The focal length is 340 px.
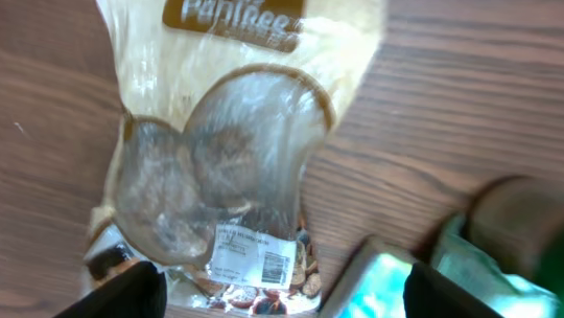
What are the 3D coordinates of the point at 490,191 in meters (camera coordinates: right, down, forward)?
(0.138, 0.022, 0.225)

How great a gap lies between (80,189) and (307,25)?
0.18m

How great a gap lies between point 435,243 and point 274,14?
0.603 feet

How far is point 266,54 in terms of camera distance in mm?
174

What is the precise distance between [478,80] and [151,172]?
20.4cm

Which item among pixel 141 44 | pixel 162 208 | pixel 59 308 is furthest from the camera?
pixel 59 308

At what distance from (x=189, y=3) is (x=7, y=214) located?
0.612 ft

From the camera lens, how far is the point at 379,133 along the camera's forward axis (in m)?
0.22

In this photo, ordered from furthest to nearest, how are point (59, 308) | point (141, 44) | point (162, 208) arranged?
point (59, 308), point (162, 208), point (141, 44)

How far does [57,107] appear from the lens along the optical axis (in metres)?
0.21

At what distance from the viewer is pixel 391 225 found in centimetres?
23.3

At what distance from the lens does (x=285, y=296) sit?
0.22 metres

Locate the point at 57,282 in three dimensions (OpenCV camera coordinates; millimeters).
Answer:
(-158, 87, 233)

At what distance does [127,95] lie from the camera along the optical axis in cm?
17.0

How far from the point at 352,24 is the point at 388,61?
42 millimetres

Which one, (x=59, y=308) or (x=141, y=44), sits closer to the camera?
(x=141, y=44)

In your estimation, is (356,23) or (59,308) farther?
(59,308)

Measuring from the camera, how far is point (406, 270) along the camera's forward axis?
0.21 metres

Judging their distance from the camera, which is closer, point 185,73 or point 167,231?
point 185,73

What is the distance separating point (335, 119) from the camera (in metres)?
0.19

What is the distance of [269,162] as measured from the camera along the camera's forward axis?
18.7 cm

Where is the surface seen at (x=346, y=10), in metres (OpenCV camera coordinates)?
(0.034, -0.078, 0.180)

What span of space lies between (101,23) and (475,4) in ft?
0.73
